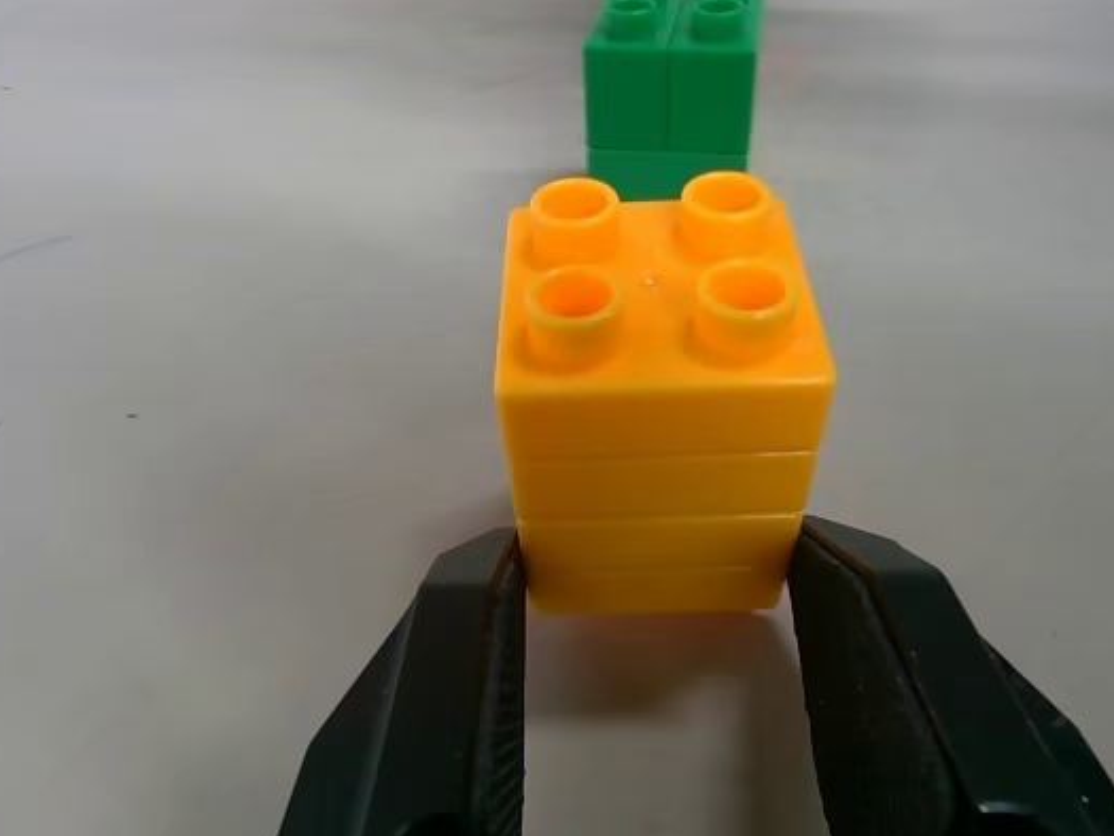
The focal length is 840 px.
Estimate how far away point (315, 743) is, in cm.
6.6
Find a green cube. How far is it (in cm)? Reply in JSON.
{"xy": [680, 79], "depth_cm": 15.5}
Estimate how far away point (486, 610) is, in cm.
7.5
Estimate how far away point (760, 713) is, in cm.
9.5
